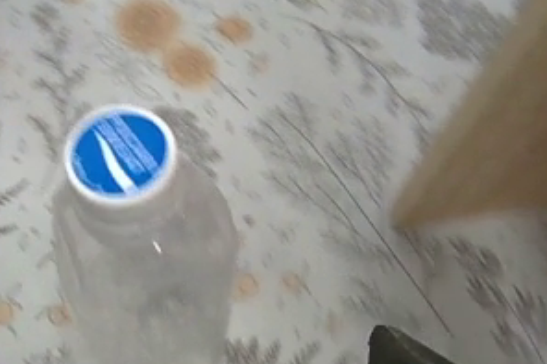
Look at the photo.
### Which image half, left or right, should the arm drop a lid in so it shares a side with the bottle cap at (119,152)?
left

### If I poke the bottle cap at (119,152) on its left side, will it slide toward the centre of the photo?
yes

